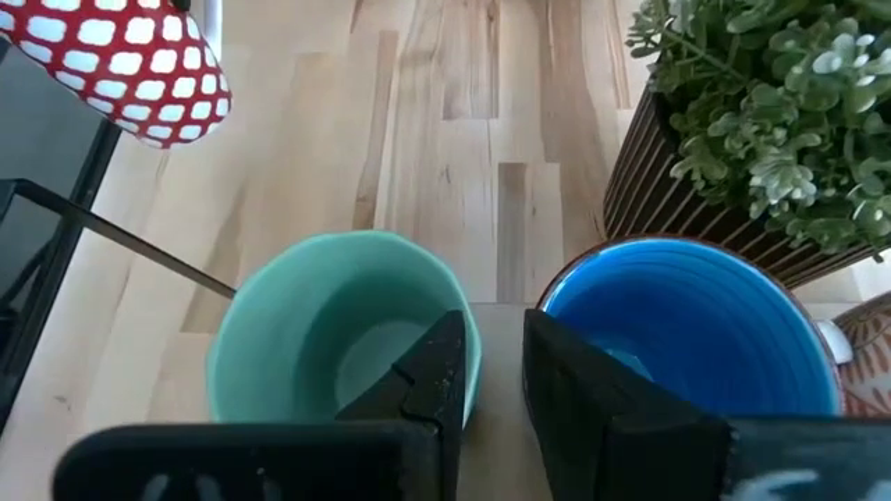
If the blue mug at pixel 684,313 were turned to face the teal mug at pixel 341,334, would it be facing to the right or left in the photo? left
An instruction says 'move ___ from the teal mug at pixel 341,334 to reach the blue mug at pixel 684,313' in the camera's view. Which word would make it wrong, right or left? left
